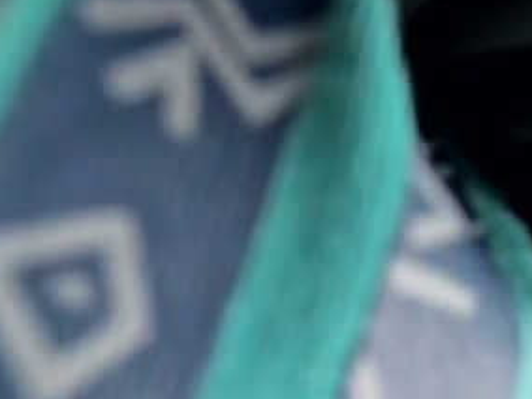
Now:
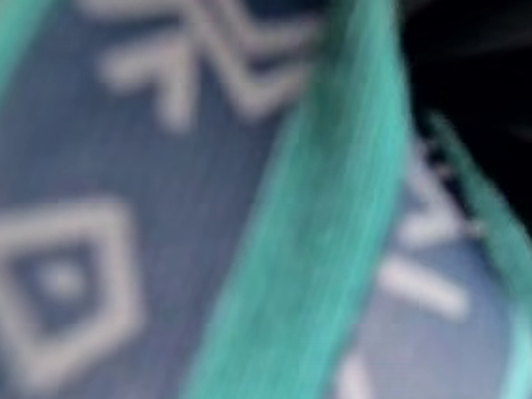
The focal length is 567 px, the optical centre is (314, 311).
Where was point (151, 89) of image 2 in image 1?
moved
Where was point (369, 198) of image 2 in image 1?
moved
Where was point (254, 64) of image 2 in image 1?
moved
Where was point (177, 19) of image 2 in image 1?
moved
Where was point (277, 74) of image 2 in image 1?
moved
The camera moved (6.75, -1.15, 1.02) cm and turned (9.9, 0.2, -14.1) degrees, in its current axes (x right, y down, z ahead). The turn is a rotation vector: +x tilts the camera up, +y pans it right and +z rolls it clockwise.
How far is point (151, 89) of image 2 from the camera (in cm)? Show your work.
In image 1: it moved, so can't triangulate
Estimated depth ~ 4.0 cm
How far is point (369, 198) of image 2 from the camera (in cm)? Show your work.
In image 1: it moved, so can't triangulate
Estimated depth ~ 4.5 cm
